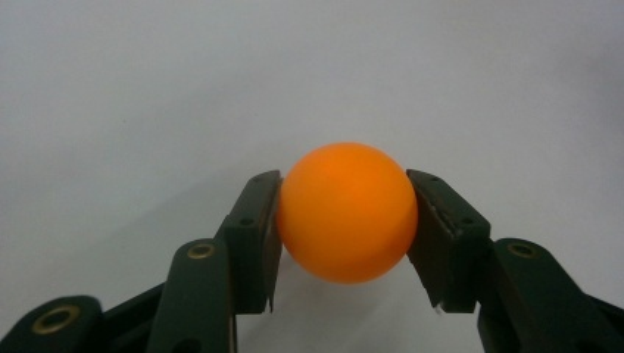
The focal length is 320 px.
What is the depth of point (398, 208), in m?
0.072
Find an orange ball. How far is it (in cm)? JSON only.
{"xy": [348, 211], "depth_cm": 6.7}
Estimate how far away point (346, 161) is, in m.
0.073
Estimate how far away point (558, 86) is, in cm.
23.1
